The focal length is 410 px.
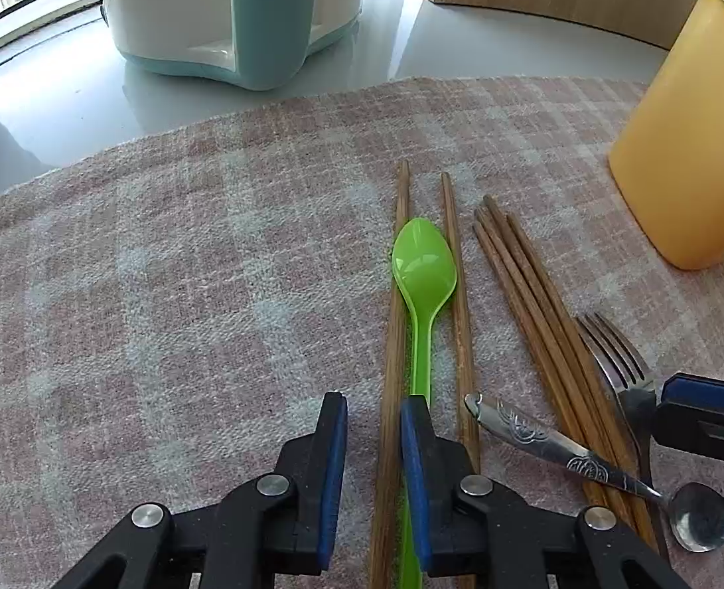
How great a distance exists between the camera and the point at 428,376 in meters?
0.134

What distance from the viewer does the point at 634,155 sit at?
17.9 centimetres

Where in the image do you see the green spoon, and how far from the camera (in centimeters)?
(423, 309), 14.2 centimeters

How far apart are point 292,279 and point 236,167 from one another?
0.062m

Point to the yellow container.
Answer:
(722, 150)

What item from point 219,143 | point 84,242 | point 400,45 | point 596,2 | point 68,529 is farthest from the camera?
point 596,2

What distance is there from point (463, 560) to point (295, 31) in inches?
7.02

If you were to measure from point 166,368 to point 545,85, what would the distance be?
0.276 m

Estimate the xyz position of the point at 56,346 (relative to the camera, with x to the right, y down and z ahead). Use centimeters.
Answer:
(-11.5, 1.9, 12.2)

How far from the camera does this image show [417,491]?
0.078 m

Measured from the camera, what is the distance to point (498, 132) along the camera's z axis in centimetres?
19.9

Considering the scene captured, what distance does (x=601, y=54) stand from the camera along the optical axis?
0.295 m

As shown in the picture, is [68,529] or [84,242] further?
[84,242]

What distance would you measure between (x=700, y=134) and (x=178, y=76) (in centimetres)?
27.5

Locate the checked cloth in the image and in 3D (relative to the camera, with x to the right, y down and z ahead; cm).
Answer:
(104,315), at (-9.6, 0.7, 13.0)

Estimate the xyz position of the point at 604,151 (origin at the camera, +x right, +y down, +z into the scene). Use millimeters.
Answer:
(150, -90, 211)

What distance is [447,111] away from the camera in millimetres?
200

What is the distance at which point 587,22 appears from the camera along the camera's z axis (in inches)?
12.78

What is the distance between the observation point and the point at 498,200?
177 millimetres

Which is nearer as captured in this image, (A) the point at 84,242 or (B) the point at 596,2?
(A) the point at 84,242
